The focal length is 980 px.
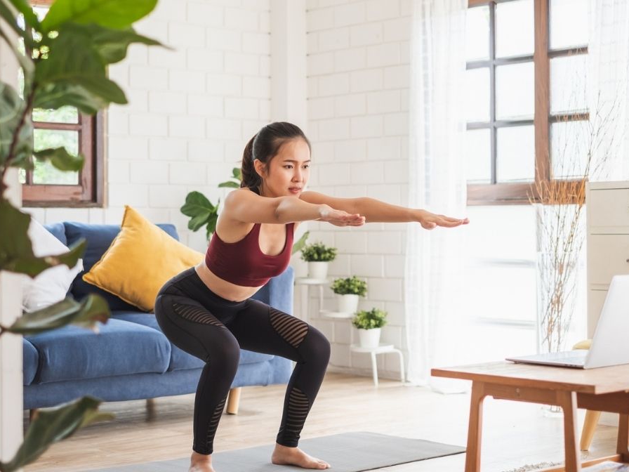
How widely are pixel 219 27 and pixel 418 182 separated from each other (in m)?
1.65

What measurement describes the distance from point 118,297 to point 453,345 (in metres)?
1.90

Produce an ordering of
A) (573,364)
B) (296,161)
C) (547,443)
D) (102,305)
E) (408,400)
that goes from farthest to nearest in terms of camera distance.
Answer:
(408,400), (547,443), (296,161), (573,364), (102,305)

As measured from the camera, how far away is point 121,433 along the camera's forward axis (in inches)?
167

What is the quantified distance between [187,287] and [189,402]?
187cm

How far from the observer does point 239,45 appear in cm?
622

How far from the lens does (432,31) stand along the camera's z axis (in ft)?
18.2

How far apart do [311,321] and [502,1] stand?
231 cm

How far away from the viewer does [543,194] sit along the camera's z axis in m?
5.10

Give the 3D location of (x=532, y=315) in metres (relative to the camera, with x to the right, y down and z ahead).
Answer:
(1.19, 0.44, 5.36)

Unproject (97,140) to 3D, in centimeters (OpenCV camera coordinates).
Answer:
(-124, -54, 556)

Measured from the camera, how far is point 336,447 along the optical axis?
389cm

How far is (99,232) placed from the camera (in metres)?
5.03

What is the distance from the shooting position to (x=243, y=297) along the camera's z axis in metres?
3.42

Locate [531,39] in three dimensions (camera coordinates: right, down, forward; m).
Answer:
(1.19, -1.07, 5.36)

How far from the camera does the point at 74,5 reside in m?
1.50

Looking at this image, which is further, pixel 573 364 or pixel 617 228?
pixel 617 228

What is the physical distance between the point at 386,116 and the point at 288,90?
2.39 feet

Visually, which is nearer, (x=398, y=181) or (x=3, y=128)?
(x=3, y=128)

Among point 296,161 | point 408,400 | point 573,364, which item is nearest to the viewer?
point 573,364

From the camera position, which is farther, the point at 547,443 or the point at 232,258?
the point at 547,443

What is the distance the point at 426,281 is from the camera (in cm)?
556

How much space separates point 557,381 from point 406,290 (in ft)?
10.4
